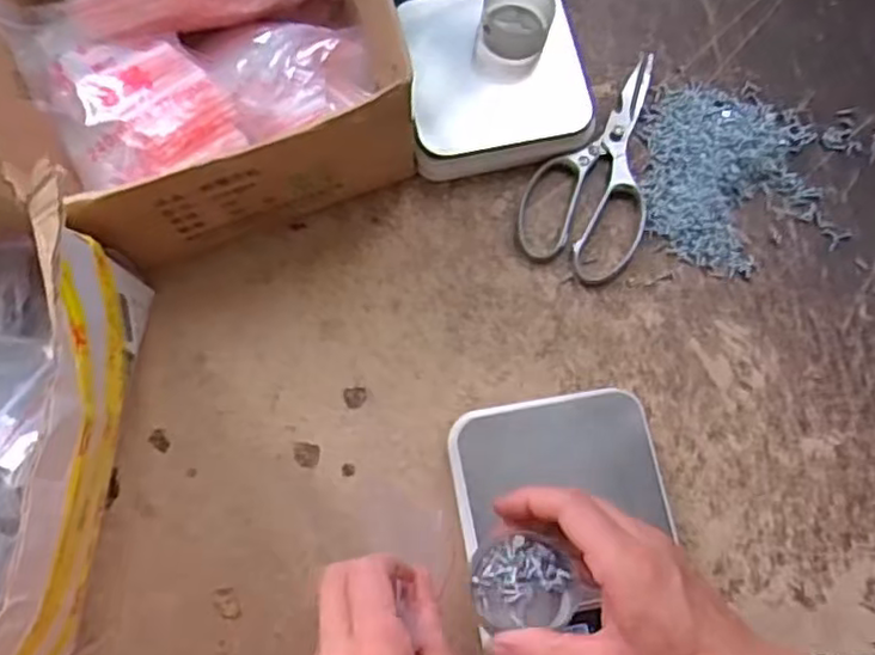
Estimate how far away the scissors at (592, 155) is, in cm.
62.3
